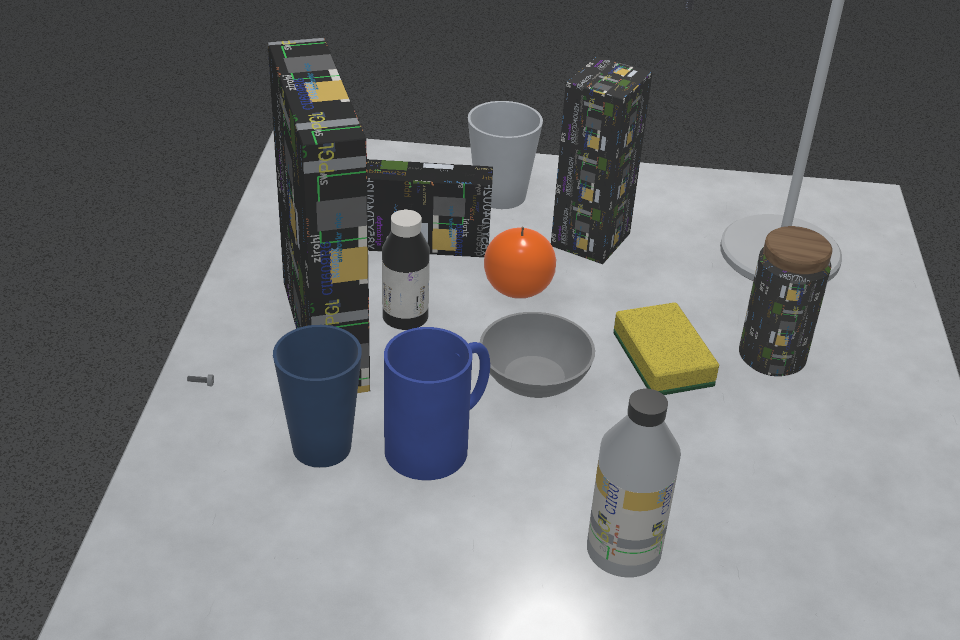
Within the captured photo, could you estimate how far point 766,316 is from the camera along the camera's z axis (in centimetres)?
122.1

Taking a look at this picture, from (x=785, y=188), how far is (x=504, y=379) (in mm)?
550

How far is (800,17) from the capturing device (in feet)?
12.269

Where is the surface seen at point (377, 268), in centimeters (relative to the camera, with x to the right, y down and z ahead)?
(-11.2, -5.6, 138.1)

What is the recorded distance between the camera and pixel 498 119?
148.7 cm

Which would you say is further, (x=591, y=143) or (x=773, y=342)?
(x=591, y=143)

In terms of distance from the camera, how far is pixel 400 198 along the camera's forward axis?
1362 millimetres

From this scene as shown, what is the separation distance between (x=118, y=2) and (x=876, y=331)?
9.413ft

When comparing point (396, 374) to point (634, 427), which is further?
point (396, 374)

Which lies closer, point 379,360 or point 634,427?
point 634,427

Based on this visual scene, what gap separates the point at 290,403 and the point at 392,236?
234 millimetres

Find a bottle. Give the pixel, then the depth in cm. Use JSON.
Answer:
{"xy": [405, 273], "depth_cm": 125.3}

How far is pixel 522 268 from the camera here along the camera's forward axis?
130.1cm

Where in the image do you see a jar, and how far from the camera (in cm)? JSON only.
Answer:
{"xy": [785, 300], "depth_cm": 120.0}

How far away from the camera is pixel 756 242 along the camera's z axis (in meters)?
1.428

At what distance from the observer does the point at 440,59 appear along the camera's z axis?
3.423 metres

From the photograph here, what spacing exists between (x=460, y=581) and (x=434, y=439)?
0.422ft

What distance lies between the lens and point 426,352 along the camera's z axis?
1.132m

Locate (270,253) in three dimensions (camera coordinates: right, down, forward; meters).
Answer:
(-0.232, -0.074, 1.394)
